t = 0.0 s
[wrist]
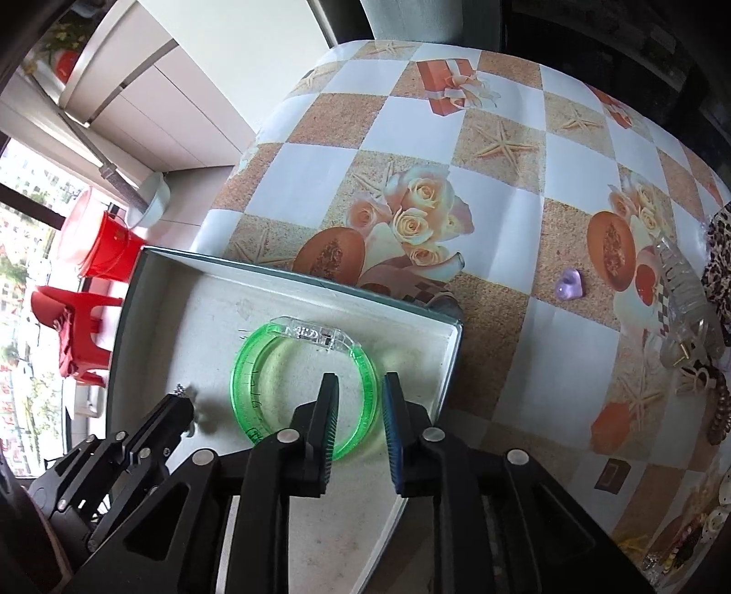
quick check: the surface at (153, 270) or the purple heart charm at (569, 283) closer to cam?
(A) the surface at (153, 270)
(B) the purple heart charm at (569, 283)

(B)

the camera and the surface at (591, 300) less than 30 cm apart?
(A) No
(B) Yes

(B)

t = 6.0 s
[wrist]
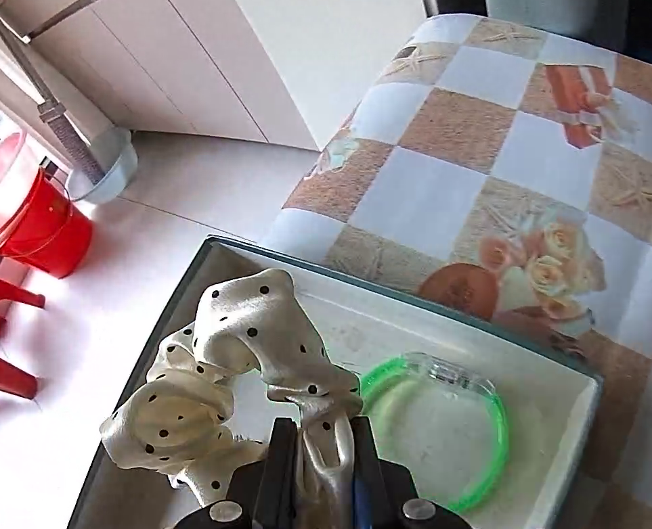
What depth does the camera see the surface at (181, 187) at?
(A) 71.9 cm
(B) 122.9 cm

(B)

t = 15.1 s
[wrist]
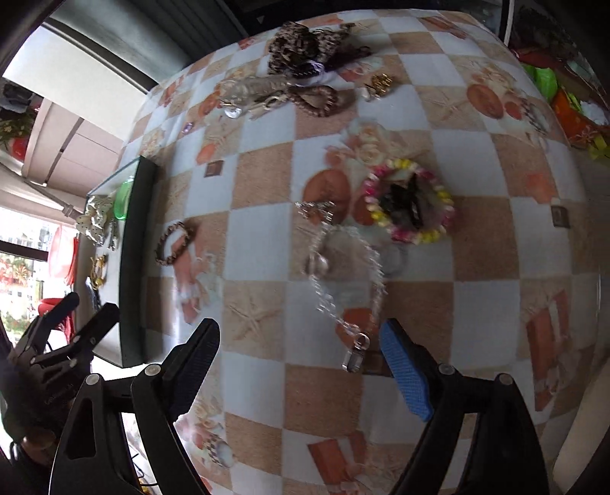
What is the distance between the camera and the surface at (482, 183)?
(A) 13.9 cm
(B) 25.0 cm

(A)

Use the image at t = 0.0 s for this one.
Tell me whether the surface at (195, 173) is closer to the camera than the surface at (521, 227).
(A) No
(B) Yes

(A)

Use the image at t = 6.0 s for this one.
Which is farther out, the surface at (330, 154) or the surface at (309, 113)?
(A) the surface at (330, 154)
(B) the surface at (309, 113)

(B)

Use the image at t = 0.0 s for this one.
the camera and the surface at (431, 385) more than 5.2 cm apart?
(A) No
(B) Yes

(B)

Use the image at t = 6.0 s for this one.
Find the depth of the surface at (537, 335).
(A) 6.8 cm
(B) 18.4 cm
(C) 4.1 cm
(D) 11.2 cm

(B)

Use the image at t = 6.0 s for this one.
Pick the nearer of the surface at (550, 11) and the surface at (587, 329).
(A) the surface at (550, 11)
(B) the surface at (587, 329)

(B)

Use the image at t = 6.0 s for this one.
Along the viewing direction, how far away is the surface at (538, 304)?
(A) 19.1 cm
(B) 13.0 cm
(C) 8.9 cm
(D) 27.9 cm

(A)

